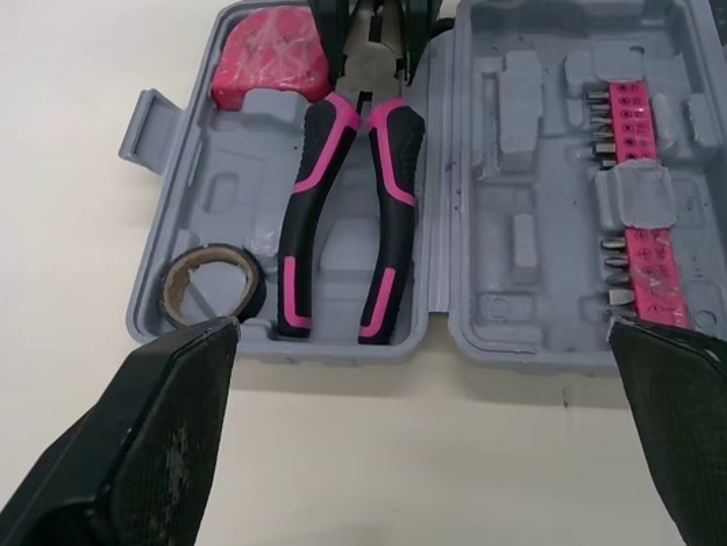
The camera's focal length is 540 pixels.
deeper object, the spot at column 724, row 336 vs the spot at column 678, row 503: the spot at column 724, row 336
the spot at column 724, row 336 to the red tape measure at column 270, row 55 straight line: 23.9 cm
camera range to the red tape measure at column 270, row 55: 27.3 cm
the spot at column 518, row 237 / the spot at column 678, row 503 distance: 15.0 cm
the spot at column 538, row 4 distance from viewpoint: 26.8 cm
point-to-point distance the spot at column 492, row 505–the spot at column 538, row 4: 23.7 cm
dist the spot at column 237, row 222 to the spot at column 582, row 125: 16.2 cm
